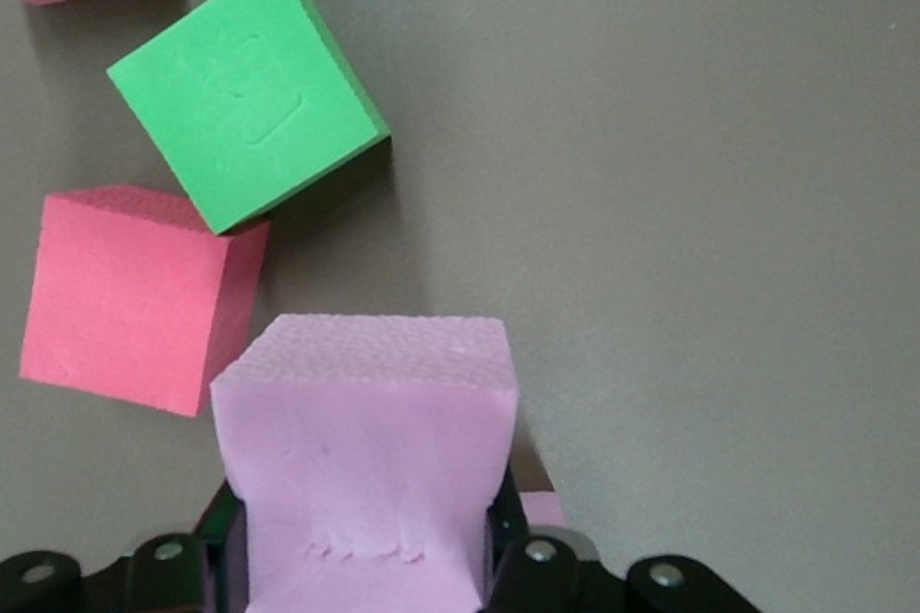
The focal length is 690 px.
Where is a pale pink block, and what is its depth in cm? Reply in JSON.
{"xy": [364, 427], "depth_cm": 13.1}
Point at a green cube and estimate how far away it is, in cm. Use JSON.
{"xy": [245, 91], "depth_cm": 20.6}
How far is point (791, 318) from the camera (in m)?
0.277
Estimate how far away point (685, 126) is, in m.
0.265
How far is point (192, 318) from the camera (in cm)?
21.9
